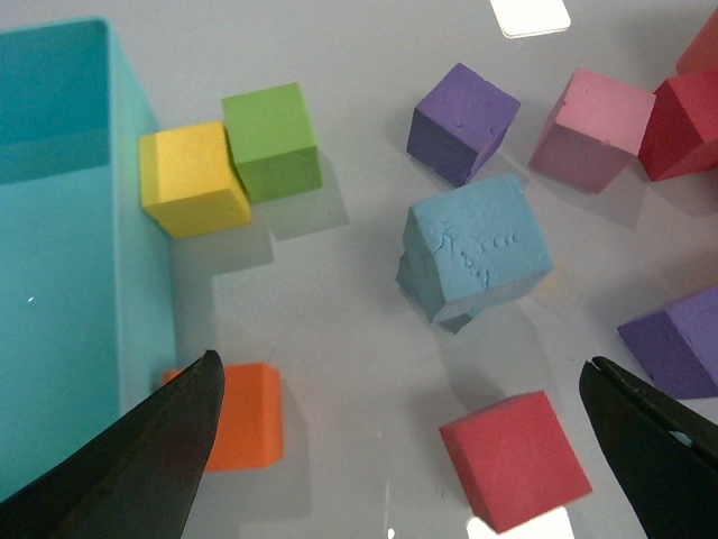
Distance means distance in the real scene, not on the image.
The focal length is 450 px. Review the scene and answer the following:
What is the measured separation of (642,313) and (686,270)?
0.056 m

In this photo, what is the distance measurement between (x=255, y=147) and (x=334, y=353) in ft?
0.519

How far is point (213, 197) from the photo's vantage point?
0.312 metres

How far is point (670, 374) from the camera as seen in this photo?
0.298 metres

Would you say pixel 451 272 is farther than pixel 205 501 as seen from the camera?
No

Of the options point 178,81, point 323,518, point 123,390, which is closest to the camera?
point 123,390

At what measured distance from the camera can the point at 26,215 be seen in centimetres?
36.6

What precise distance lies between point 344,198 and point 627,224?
0.771 feet

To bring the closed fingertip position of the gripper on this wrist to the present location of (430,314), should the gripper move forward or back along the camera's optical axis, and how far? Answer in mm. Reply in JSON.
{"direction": "forward", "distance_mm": 163}

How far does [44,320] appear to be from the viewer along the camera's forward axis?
33.6cm

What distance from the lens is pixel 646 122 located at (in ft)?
1.078

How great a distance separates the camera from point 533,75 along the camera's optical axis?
416mm

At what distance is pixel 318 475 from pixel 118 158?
0.240 m

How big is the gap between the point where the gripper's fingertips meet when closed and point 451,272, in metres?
0.139

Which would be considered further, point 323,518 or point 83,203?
point 83,203

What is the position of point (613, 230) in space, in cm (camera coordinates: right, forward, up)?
(20.9, 36.5, 3.7)

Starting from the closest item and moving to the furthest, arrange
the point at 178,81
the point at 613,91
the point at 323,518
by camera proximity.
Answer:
1. the point at 323,518
2. the point at 613,91
3. the point at 178,81

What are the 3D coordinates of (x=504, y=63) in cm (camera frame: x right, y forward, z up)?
(13.8, 42.1, 20.1)

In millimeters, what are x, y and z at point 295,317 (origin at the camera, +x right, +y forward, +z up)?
(-48, 340, -32)

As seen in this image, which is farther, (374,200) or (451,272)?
(374,200)

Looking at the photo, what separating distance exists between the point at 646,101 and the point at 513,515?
12.12 inches

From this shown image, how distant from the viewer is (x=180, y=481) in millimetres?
82

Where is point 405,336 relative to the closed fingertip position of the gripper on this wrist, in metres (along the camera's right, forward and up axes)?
(0.026, 0.235, -0.024)

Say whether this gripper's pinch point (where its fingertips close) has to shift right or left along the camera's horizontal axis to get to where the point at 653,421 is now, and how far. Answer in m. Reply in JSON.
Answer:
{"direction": "right", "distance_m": 0.044}

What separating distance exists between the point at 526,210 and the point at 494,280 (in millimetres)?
47

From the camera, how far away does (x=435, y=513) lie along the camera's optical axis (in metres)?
0.295

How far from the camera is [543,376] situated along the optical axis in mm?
324
